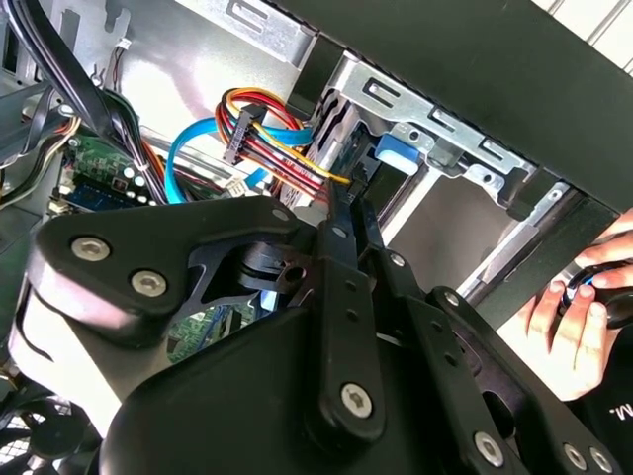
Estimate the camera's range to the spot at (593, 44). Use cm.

27.8 cm

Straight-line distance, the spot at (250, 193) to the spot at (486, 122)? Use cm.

17.6 cm

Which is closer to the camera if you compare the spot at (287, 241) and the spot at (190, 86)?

the spot at (287, 241)

